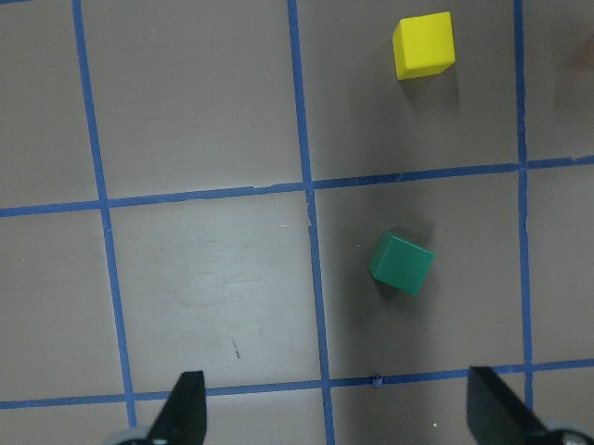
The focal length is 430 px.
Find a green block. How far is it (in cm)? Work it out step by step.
Position in the image: (401, 263)
Opposite edges: (390, 286), (410, 242)
Apparent size = sqrt((410 - 390)^2 + (286 - 242)^2) = 48 px
True size ≈ 5.0 cm
Distance = focal length * true size / apparent size = 430 * 5.0 / 48 = 44.8 cm
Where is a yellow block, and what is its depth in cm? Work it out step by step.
Position in the image: (421, 39)
Opposite edges: (393, 49), (453, 42)
Apparent size = sqrt((453 - 393)^2 + (49 - 42)^2) = 60 px
True size ≈ 6.0 cm
Distance = focal length * true size / apparent size = 430 * 6.0 / 60 = 43.0 cm
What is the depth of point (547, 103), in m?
0.476
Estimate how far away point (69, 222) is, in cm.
50.3
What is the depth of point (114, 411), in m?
0.528
